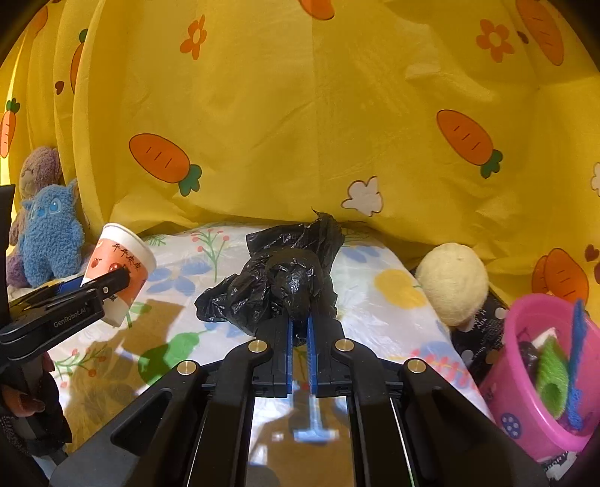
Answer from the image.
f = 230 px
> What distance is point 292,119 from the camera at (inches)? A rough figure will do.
~10 inches
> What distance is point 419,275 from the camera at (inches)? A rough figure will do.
~14 inches
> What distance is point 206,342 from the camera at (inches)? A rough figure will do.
~9 inches
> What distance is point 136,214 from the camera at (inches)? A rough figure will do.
~14 inches
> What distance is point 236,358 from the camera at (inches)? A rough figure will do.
~3 inches
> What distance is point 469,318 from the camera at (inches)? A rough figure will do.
~12 inches
